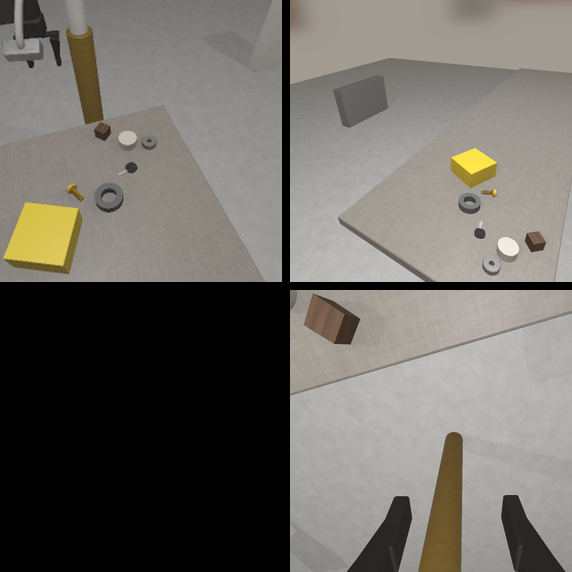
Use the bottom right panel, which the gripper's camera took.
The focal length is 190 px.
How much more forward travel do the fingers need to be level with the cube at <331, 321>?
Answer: I'd say 0.110 m.
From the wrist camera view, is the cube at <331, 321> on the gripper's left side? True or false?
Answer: True.
